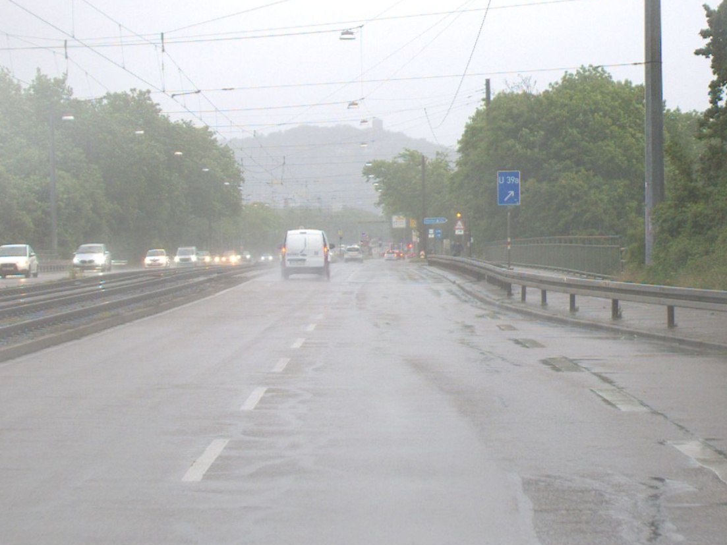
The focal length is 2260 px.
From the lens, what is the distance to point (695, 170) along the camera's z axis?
182 ft

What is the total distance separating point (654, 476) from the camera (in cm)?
1493

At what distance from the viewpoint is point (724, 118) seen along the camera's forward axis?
50.5 m

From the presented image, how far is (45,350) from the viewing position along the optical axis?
2959 cm

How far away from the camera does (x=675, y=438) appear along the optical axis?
17688 millimetres

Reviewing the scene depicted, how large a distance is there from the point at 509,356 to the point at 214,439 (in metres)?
43.4

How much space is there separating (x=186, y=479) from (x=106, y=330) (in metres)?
21.5

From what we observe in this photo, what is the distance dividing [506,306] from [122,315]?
22.4 m

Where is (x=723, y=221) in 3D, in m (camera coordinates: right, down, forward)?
(8.74, -1.25, 54.74)

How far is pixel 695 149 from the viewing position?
56.7 m

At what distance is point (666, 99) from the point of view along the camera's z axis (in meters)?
59.5

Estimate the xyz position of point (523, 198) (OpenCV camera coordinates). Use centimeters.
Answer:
(427, -197, 6039)

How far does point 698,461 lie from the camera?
621 inches

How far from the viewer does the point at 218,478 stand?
1441 cm

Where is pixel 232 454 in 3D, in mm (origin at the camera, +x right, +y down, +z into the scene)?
(-935, 1292, 16185)
